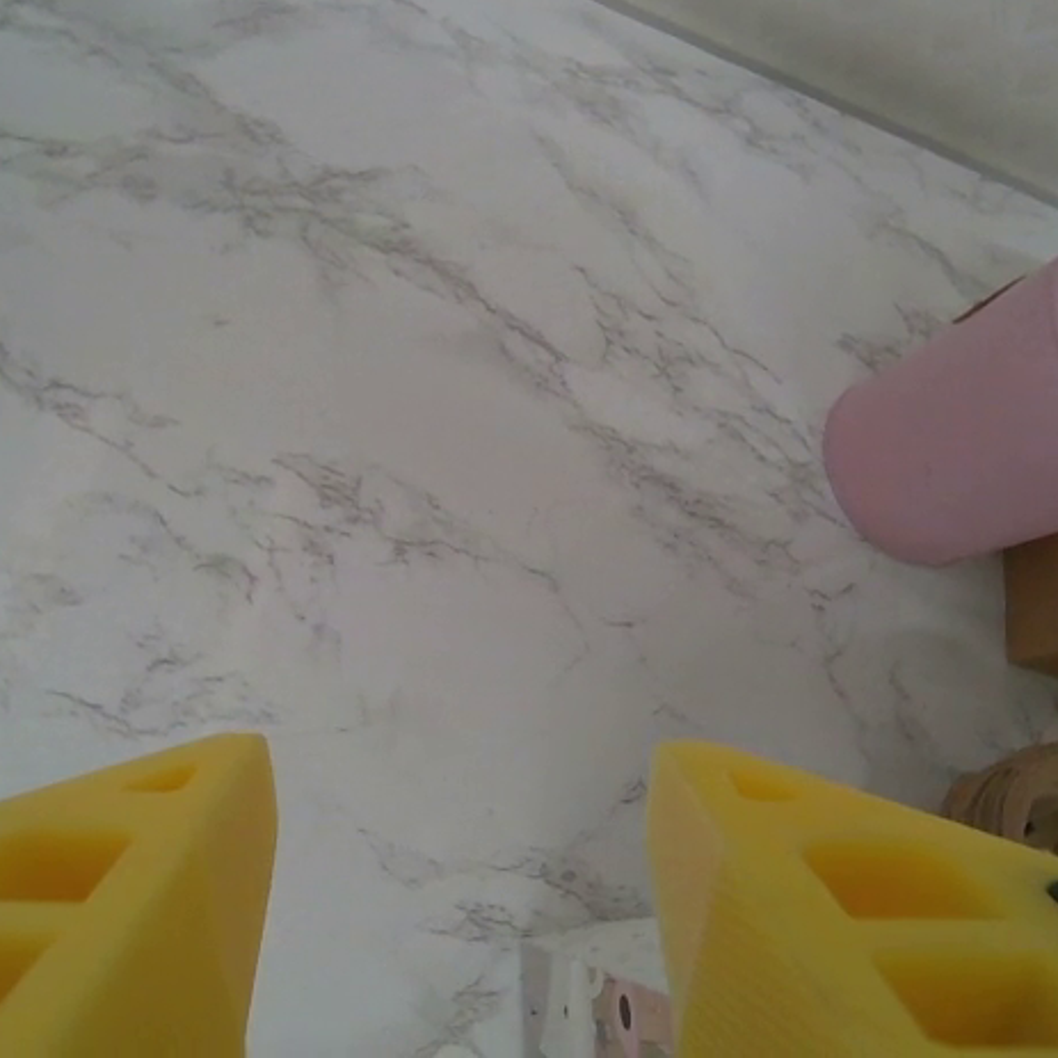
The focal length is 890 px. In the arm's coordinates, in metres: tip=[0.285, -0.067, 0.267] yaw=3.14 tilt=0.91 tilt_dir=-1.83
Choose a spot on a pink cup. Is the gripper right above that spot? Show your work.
Pink cup: at (997, 433)
Going straight down, the gripper lands at: (248, 821)
Error right in the picture ≈ 0.282 m
Error up in the picture ≈ 0.154 m
Picture right, in the arm's axes = (cos(yaw), sin(yaw)) = (cos(3.14), sin(3.14)) = (-1.000, 0.002)
Picture up, in the arm's axes = (-sin(yaw), cos(yaw)) = (-0.002, -1.000)
Move = error right * picture right + error up * picture up = 0.282 * (-1.000, 0.002) + 0.154 * (-0.002, -1.000) = (-0.282, -0.153) m
Goal = tip + move = (0.285, -0.067) + (-0.282, -0.153) = (0.003, -0.220) m
Length of the move = sqrt((-0.282)^2 + (-0.153)^2) = 0.321 m
Lined up (within 0.02 m)? 0.321 >= 0.02, so no
